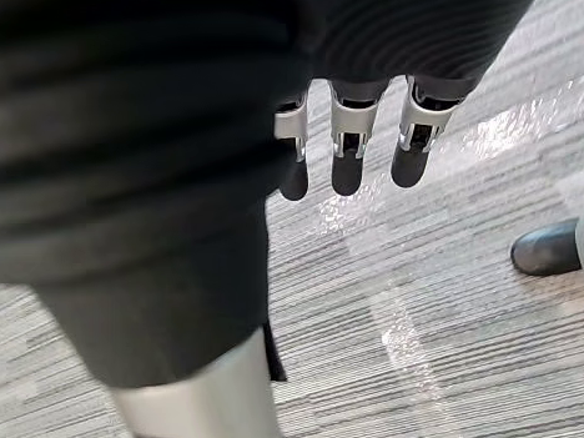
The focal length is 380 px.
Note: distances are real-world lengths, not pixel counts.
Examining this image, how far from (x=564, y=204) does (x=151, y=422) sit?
0.547m

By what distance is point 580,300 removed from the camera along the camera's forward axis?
1.483 feet

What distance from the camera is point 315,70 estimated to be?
0.306 ft

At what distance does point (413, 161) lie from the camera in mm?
171

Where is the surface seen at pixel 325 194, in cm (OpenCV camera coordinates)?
(5.3, -3.9, 60.1)

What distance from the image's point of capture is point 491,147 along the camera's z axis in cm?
50.2

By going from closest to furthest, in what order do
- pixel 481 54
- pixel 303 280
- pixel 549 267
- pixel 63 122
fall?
pixel 63 122 < pixel 481 54 < pixel 549 267 < pixel 303 280

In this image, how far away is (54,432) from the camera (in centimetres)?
87.4

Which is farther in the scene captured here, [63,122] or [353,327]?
[353,327]

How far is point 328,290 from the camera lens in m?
0.596

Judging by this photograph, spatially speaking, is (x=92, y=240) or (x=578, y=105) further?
(x=578, y=105)

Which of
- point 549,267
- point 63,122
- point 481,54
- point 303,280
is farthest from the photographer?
point 303,280

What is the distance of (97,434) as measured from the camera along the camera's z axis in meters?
0.814

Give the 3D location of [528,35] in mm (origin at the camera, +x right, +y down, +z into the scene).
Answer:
(315, -245, 488)

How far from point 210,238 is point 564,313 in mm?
551

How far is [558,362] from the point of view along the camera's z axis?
460 mm

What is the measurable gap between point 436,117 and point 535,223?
42.8 centimetres

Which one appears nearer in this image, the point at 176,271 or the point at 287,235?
the point at 176,271

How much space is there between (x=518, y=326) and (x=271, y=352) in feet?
1.691

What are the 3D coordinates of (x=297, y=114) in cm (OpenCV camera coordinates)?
(0.2, -3.7, 13.5)

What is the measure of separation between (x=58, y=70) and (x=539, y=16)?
2.027 ft

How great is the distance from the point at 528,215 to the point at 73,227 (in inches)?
21.53

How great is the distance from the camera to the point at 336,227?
59.3 cm
